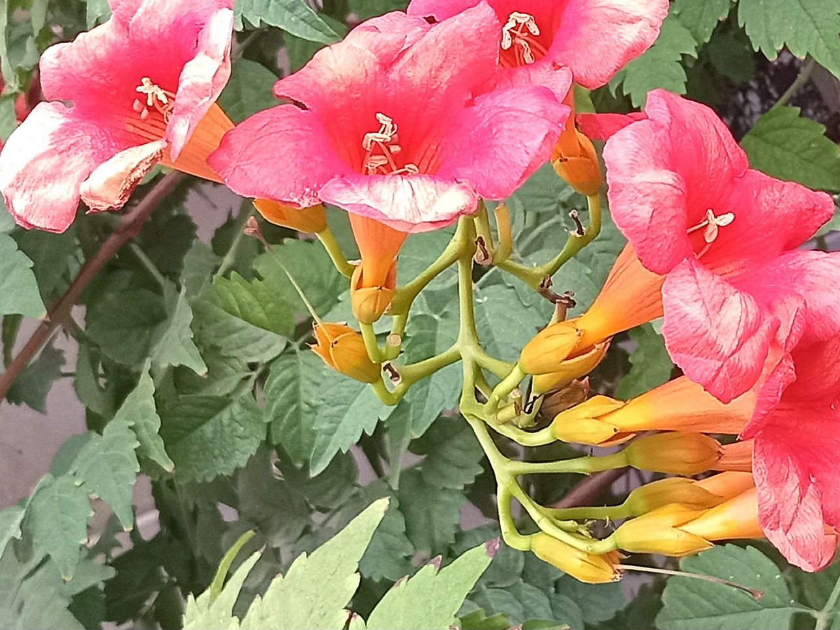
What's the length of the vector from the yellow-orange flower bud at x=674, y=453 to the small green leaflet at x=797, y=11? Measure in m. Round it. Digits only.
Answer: 0.16
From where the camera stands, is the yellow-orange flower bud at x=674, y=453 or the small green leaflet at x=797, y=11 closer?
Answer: yellow-orange flower bud
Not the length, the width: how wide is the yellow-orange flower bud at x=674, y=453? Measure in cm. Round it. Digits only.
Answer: 1
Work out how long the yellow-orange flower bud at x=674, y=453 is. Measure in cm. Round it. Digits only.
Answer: 2
